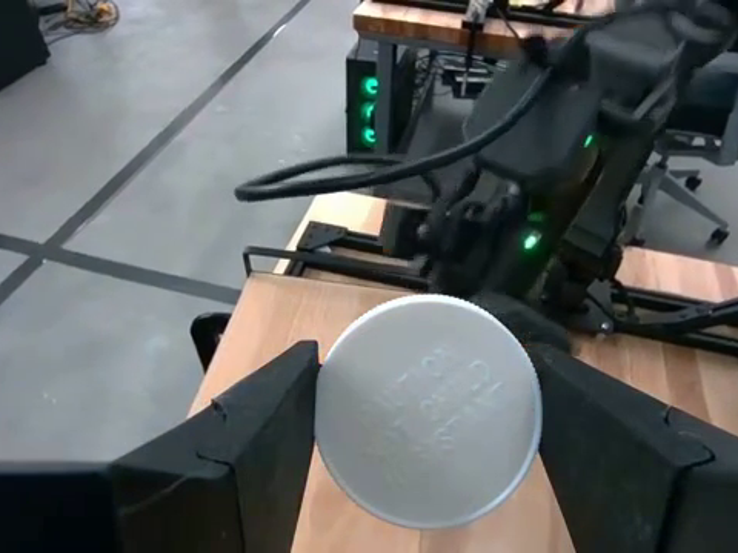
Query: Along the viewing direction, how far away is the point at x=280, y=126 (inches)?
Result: 103.1
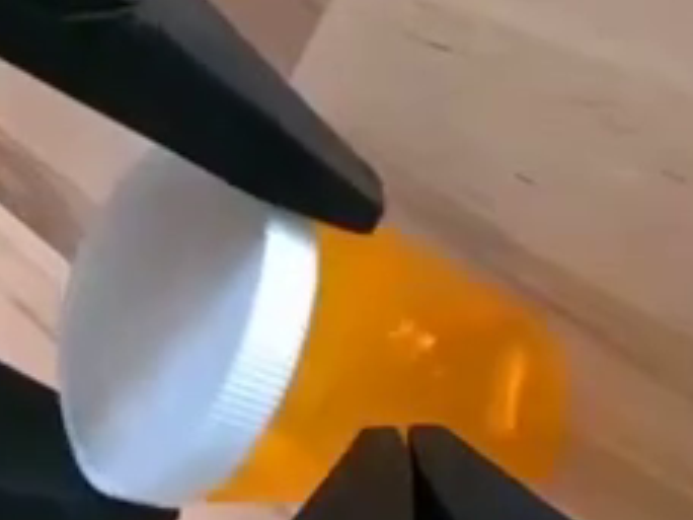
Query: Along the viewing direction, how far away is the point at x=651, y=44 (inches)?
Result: 6.5
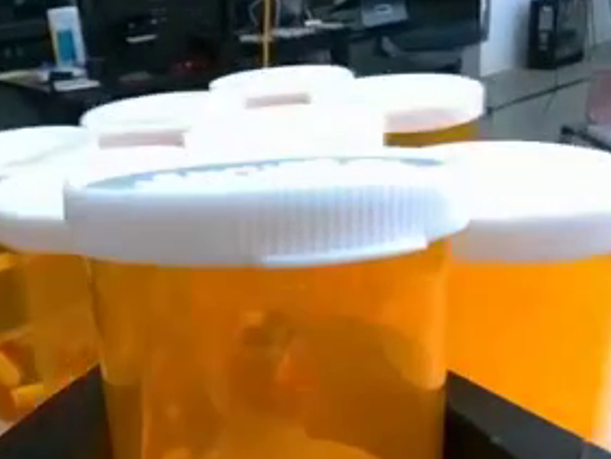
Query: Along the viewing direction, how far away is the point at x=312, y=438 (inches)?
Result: 3.0
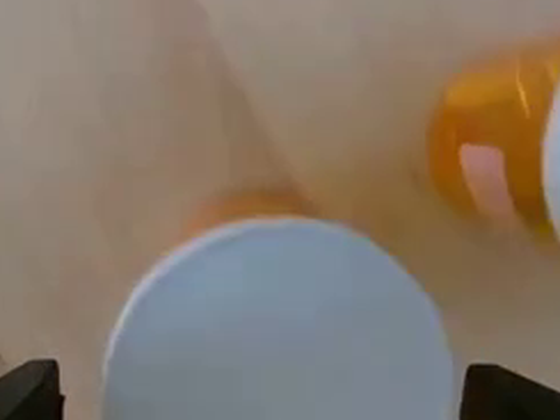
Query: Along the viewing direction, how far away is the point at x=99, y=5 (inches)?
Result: 6.1
